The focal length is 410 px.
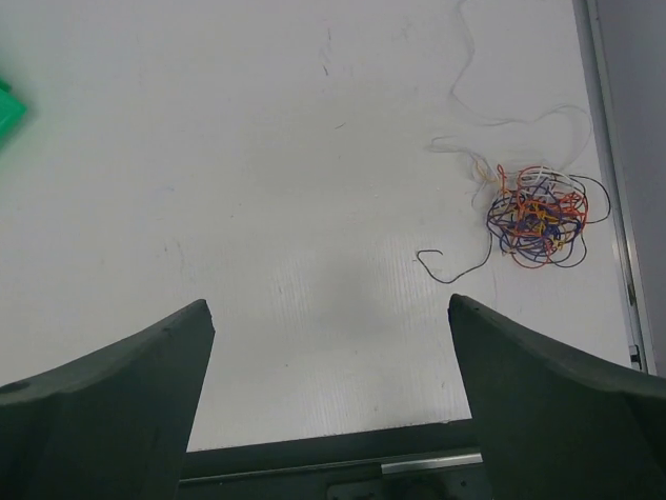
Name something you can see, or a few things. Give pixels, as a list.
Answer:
- cables (538, 217)

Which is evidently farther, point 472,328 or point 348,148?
point 348,148

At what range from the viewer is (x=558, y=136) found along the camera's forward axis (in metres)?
0.463

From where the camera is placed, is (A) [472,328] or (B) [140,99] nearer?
(A) [472,328]

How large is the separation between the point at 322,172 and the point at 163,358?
1.263 ft

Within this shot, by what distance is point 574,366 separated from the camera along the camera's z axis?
0.082 m

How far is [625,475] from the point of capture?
6.2 cm

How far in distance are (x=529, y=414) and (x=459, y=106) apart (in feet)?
1.448

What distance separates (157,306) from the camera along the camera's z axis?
1.540 feet

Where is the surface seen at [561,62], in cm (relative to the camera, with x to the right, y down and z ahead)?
(26.1, -21.4, 46.7)

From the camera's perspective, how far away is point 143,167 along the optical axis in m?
0.479

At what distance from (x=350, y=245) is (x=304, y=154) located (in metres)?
0.118

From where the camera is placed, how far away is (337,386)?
1.505 ft

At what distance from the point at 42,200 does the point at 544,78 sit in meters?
0.601

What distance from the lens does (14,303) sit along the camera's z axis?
18.72 inches

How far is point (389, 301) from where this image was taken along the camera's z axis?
1.512 ft

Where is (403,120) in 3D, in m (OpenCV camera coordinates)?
(0.081, -0.148, 0.471)
